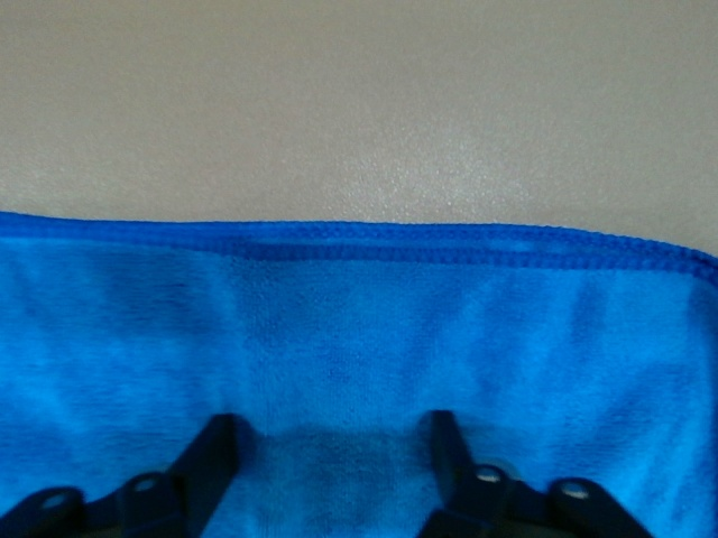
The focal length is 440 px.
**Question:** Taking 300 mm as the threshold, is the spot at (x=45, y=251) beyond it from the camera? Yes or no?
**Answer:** No

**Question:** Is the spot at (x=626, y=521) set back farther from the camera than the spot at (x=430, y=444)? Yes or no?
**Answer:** No

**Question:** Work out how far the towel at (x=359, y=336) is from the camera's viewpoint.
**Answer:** 143 mm

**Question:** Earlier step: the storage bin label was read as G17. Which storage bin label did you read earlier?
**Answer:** Bin label G17

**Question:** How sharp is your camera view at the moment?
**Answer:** The view is somewhat soft and grainy, with the gripper fingers slightly blurred.

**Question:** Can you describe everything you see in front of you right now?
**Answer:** A bright blue cloth with a darker stitched edge lies on a plain beige surface. My two black gripper fingers, with screws visible on them, reach in from the bottom of the view over the cloth.

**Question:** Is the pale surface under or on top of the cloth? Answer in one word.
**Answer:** Under

